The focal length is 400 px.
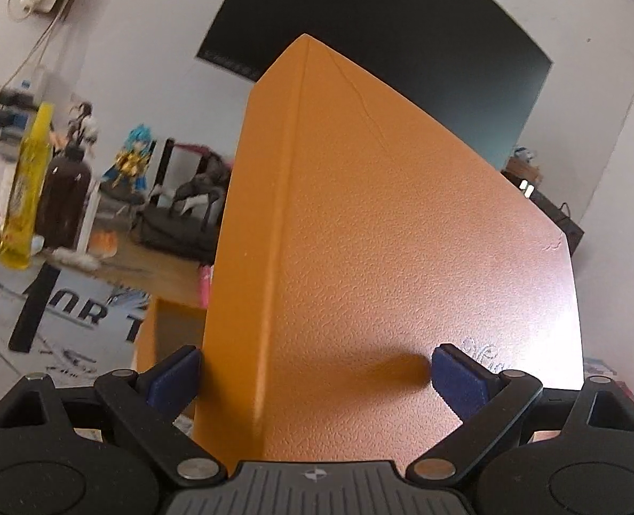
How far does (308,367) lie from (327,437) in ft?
0.067

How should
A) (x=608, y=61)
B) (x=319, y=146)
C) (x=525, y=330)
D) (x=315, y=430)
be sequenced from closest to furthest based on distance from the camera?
(x=315, y=430) < (x=319, y=146) < (x=525, y=330) < (x=608, y=61)

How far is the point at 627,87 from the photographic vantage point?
1058mm

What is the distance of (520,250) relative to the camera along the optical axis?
0.193m

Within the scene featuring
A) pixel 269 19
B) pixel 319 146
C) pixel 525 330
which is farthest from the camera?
pixel 269 19

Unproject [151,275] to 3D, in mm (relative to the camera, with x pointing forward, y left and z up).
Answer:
(577, 253, -27)

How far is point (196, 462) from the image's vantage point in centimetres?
6.3

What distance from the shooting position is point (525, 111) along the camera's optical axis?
2.220ft

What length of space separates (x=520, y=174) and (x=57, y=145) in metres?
0.969

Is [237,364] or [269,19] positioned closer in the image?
[237,364]

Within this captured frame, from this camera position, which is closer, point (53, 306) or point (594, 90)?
point (53, 306)

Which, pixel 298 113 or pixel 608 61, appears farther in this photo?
pixel 608 61

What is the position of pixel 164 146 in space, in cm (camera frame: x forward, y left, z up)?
(73.6, 30.5, 22.2)

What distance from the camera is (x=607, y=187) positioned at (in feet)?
3.850

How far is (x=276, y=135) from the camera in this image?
129 millimetres

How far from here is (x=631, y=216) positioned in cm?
106.2

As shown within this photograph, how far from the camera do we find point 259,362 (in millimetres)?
100

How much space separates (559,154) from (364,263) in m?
1.269

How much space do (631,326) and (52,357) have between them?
1425 millimetres

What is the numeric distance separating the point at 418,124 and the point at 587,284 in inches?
53.84

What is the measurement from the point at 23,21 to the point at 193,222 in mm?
584

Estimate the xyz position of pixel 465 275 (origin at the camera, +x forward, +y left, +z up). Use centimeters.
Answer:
(15.3, -6.0, -0.7)

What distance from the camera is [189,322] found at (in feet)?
1.125
